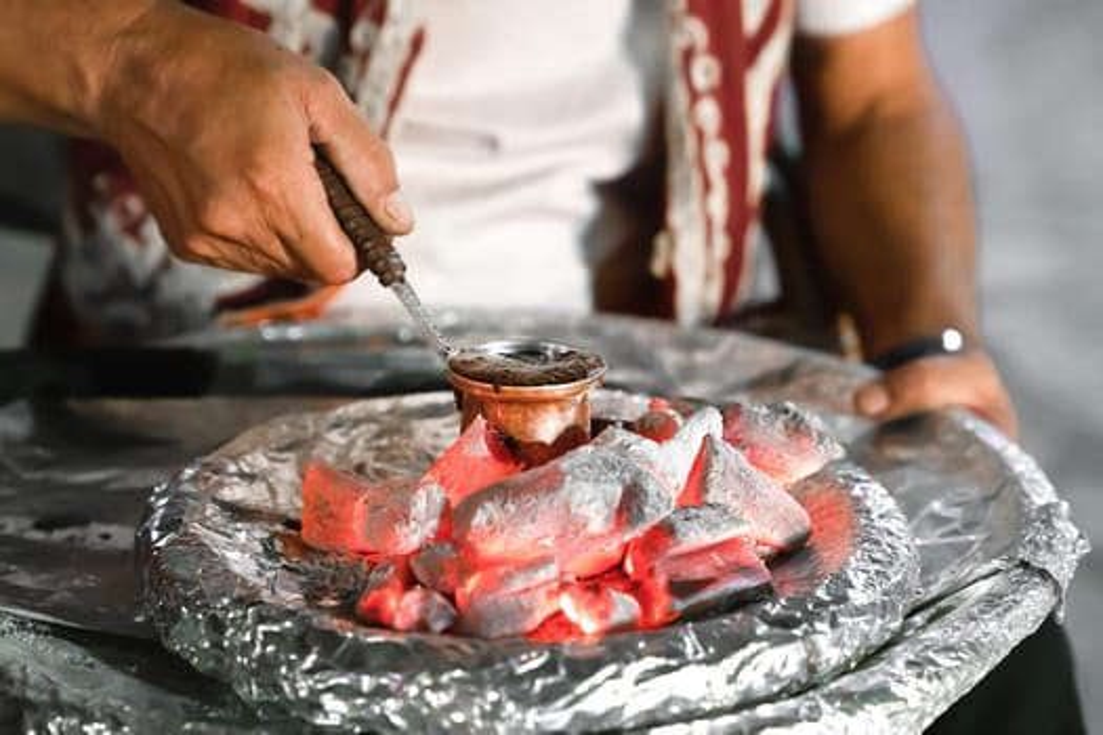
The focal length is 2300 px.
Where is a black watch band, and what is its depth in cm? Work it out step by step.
Location: (919, 349)
Endpoints: (870, 364), (963, 337)
Size in the image = √((963 − 870)² + (364 − 337)²) = 97 px
Actual size ≈ 5.6 cm
Distance = focal length × actual size / size in the image = 2300 × 5.6 / 97 = 132.8 cm
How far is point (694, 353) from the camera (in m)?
1.372
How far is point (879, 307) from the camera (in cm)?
146.1
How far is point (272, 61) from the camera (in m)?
1.096
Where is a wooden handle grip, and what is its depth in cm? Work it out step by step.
Location: (360, 227)
Endpoints: (316, 150), (396, 282)
Size in the image = √((396 − 316)² + (282 − 150)²) = 154 px
Actual size ≈ 7.4 cm
Distance = focal length × actual size / size in the image = 2300 × 7.4 / 154 = 110.5 cm
